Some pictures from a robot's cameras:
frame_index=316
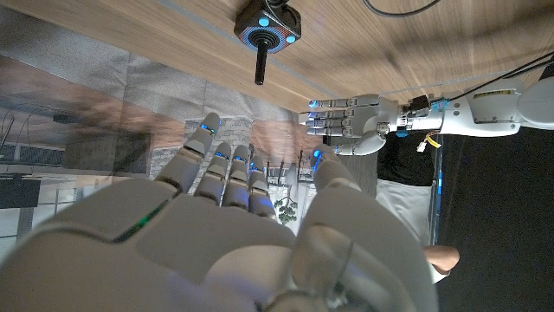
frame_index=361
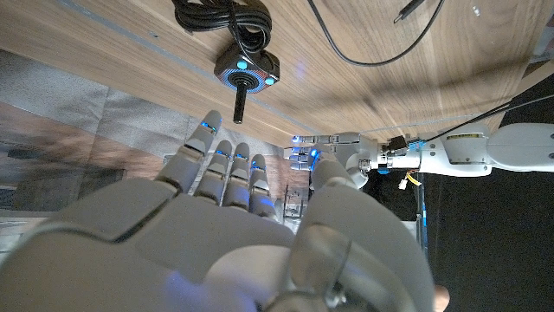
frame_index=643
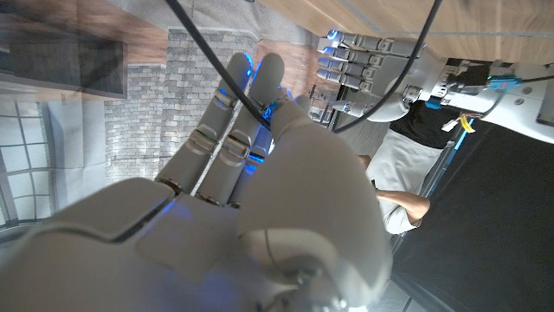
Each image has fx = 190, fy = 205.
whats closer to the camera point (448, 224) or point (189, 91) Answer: Point (189, 91) is nearer.
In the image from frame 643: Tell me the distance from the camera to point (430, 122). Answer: The depth is 106.8 centimetres.
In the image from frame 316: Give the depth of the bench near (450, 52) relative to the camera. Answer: It's about 39.4 centimetres away.
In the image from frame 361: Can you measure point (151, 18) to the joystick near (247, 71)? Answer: It's about 15.1 centimetres.
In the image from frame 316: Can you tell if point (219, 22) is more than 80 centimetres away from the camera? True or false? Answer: False
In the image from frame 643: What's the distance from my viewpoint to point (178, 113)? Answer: I'd say 59.3 centimetres.
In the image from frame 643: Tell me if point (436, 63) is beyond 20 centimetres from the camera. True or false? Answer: True
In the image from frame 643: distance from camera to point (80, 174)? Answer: That's 49.2 centimetres.
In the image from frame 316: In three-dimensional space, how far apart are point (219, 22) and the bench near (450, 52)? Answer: roughly 46.9 centimetres
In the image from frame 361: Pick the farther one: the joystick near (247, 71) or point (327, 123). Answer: Point (327, 123) is the more distant one.
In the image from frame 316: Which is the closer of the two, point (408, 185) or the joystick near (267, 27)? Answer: The joystick near (267, 27) sits closer.
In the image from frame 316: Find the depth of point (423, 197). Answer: I'd say 119.9 centimetres.
